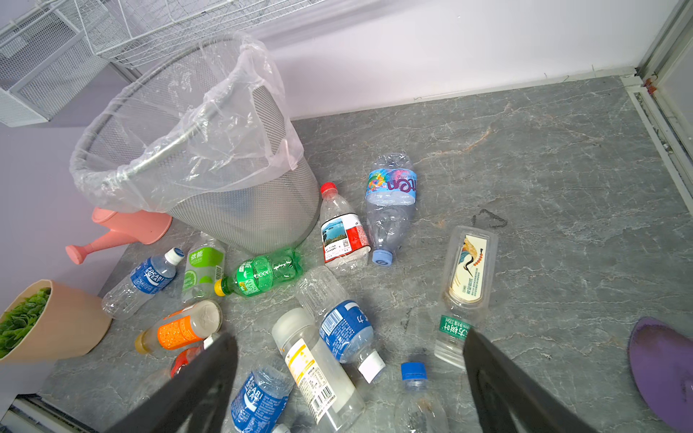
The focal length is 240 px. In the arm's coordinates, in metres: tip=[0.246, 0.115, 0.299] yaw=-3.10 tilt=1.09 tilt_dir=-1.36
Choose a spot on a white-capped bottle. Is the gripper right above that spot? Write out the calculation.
White-capped bottle: pixel (333, 399)
Going straight down, the gripper lands at: (413, 376)
Gap right in the image ≈ -0.095 m
Gap up in the image ≈ -0.022 m
Image right, in the arm's axes = (cos(yaw), sin(yaw)) = (cos(-3.10), sin(-3.10)) = (-0.999, -0.042)
Image up, in the arm's axes = (-sin(yaw), cos(yaw)) = (0.042, -0.999)
Move = gap right × image right + gap up × image up = -0.095 × (-0.999, -0.042) + (-0.022) × (0.042, -0.999) = (0.094, 0.026) m
Goal = tip + move = (0.246, 0.115) + (0.094, 0.026) = (0.340, 0.141) m
Distance to move = √(0.094² + 0.026²) = 0.098 m
Lined up (within 0.02 m)? 0.098 ≥ 0.02, so no
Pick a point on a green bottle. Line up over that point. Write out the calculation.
Green bottle: pixel (261, 272)
Going straight down, the gripper lands at: (413, 376)
Gap right in the image ≈ -0.227 m
Gap up in the image ≈ 0.136 m
Image right, in the arm's axes = (cos(yaw), sin(yaw)) = (cos(-3.10), sin(-3.10)) = (-0.999, -0.042)
Image up, in the arm's axes = (-sin(yaw), cos(yaw)) = (0.042, -0.999)
Move = gap right × image right + gap up × image up = -0.227 × (-0.999, -0.042) + 0.136 × (0.042, -0.999) = (0.232, -0.126) m
Goal = tip + move = (0.246, 0.115) + (0.232, -0.126) = (0.478, -0.011) m
Distance to move = √(0.232² + (-0.126)²) = 0.264 m
Lined up before the move (within 0.02 m)? 0.264 ≥ 0.02, so no
